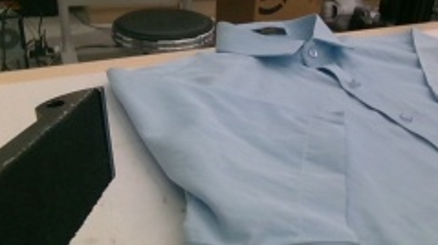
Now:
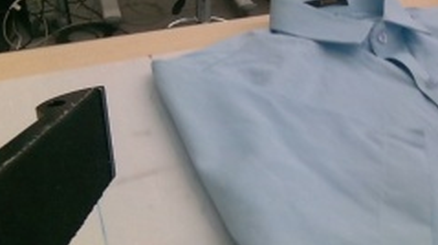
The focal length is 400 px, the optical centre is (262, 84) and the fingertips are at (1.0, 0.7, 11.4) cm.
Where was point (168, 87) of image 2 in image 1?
[122, 86]
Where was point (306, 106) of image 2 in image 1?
[243, 98]
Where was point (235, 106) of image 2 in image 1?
[180, 96]
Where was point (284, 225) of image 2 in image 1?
[216, 166]
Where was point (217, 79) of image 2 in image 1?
[166, 81]
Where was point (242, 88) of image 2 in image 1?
[188, 86]
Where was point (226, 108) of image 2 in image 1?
[172, 98]
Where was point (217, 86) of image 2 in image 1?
[165, 85]
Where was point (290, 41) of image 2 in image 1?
[233, 57]
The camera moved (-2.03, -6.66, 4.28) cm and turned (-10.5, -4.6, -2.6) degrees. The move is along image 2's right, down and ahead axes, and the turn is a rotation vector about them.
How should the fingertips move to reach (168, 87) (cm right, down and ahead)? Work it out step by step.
In image 1: (122, 86)
Lens distortion: small
Corrected for the turn = (122, 86) rotated by (10.5, 4.6, 2.6) degrees = (157, 7)
Disparity in y = 7 − 87 = -80 px
Pixels from centre = 7 − 84 = -77 px
Depth = (focal length × move down − pixels from centre × move ahead) / disparity = (400 × (-6.66) − (-77) × 4.28) / (-80) = (-2664 − (-329.56)) / (-80) = -2334.44 / (-80) = 29.2 cm
Right of the camera = (x − centre x) × depth / focal length = (168 − 262) × 29.2 / 400 = -6.9 cm
Down from the camera = (y − centre y) × depth / focal length = (87 − 84) × 29.2 / 400 = 0.2 cm
Offset = (right, down, depth) − fingertips = (-6.9, 0.2, 29.2) − (1.0, 0.7, 11.4) = (-7.9, -0.5, 17.8) cm
Would the fingertips close on that exact spot? no
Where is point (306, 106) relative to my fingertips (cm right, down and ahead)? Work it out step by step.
In image 1: (243, 98)
Lens distortion: small
Corrected for the turn = (243, 98) rotated by (10.5, 4.6, 2.6) degrees = (276, 24)
Disparity in y = 24 − 106 = -82 px
Pixels from centre = 24 − 84 = -60 px
Depth = (focal length × move down − pixels from centre × move ahead) / disparity = (400 × (-6.66) − (-60) × 4.28) / (-82) = (-2664 − (-256.8)) / (-82) = -2407.2 / (-82) = 29.4 cm
Right of the camera = (x − centre x) × depth / focal length = (306 − 262) × 29.4 / 400 = 3.2 cm
Down from the camera = (y − centre y) × depth / focal length = (106 − 84) × 29.4 / 400 = 1.6 cm
Offset = (right, down, depth) − fingertips = (3.2, 1.6, 29.4) − (1.0, 0.7, 11.4) = (2.2, 0.9, 18.0) cm
Would the fingertips close on that exact spot? no
